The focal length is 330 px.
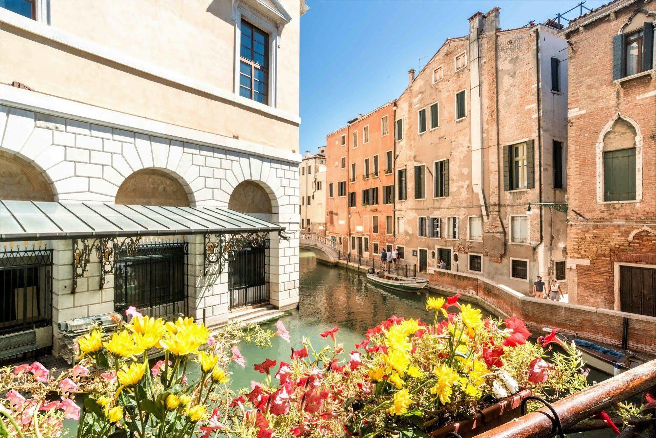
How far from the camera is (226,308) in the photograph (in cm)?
884

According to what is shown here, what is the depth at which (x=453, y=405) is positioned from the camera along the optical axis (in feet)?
5.00

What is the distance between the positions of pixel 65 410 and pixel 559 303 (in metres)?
12.3

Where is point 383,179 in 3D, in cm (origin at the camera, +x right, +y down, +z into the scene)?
(427, -304, 2498)

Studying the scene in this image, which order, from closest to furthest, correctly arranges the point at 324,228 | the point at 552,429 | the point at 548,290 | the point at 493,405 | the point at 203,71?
the point at 552,429
the point at 493,405
the point at 203,71
the point at 548,290
the point at 324,228

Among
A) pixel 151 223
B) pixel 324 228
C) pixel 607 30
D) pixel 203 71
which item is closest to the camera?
pixel 151 223

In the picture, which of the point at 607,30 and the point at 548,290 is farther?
the point at 548,290

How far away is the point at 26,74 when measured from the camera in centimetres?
567

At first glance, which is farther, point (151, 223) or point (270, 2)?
point (270, 2)

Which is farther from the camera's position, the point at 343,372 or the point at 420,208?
the point at 420,208

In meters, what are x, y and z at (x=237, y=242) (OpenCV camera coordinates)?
(-2.38, 0.63, 8.59)

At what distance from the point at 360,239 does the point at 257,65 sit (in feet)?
65.3

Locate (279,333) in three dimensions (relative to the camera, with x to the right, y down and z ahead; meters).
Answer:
(-0.29, 0.68, 1.94)

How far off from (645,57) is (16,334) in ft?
56.5

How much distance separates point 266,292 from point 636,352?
1032 cm

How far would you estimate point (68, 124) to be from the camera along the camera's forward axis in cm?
616

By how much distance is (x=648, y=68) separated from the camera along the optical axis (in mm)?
9922

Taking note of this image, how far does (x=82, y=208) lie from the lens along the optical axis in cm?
608

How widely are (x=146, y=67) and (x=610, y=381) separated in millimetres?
8848

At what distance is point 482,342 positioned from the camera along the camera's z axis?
181 cm

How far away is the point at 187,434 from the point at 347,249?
28.9m

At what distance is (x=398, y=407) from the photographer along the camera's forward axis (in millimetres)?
1256

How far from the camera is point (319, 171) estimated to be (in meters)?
39.4
